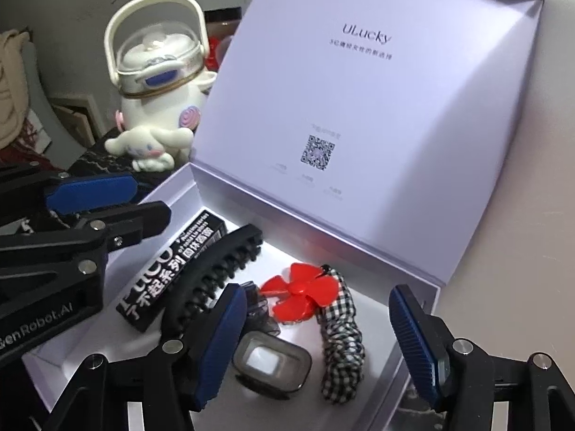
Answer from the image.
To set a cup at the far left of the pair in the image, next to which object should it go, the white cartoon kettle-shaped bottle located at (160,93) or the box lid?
The white cartoon kettle-shaped bottle.
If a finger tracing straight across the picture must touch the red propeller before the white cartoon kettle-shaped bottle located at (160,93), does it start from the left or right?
Right.
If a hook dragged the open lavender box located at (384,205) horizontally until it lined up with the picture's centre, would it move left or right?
Left.
